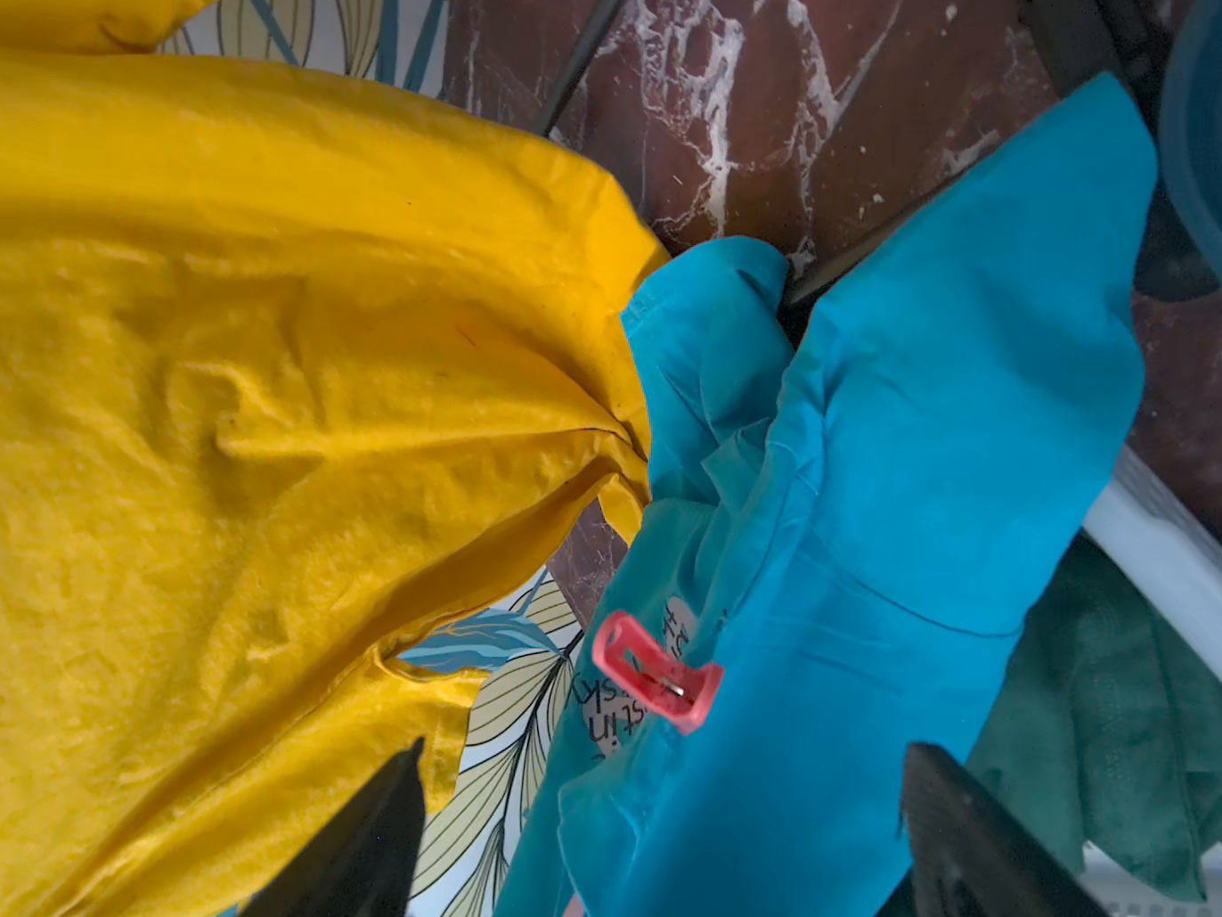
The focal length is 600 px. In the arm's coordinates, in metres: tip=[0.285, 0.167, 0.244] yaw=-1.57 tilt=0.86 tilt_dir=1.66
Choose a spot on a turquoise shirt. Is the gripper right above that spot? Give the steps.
Turquoise shirt: at (932, 429)
Going straight down, the gripper lands at: (1015, 471)
Gap right in the picture ≈ -0.022 m
Gap up in the picture ≈ 0.005 m
Picture right, in the arm's axes = (cos(yaw), sin(yaw)) = (cos(-1.57), sin(-1.57)) = (0.001, -1.000)
Picture up, in the arm's axes = (-sin(yaw), cos(yaw)) = (1.000, 0.001)
Move = gap right · picture right + gap up · picture up = -0.022 · (0.001, -1.000) + 0.005 · (1.000, 0.001) = (0.005, 0.022) m
New position = tip + move = (0.285, 0.167) + (0.005, 0.022) = (0.290, 0.189) m
Length of the move = √(0.005² + 0.022²) = 0.023 m
Lined up (within 0.02 m)? 0.023 ≥ 0.02, so no
